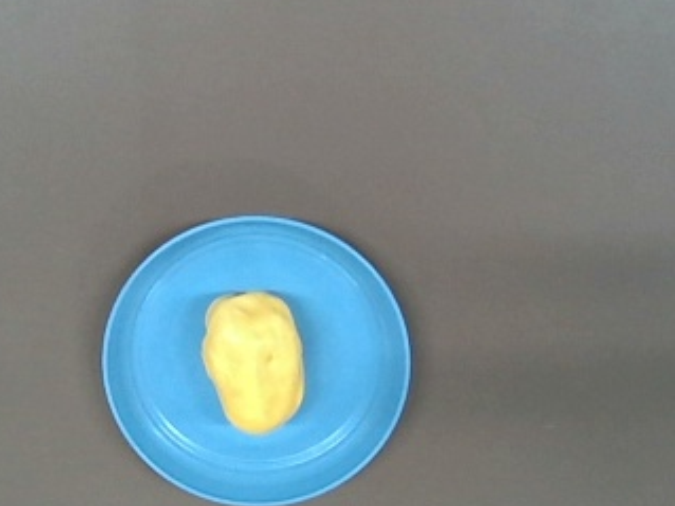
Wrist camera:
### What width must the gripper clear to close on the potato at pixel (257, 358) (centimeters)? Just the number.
6.1

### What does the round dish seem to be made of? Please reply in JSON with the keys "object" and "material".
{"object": "round dish", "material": "plastic"}

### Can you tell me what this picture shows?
A lumpy yellow object that looks like a potato sits on a round blue plate on a plain grey-brown surface.

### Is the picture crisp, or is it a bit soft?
It's a bit soft and slightly grainy, though the main things are still easy to make out.

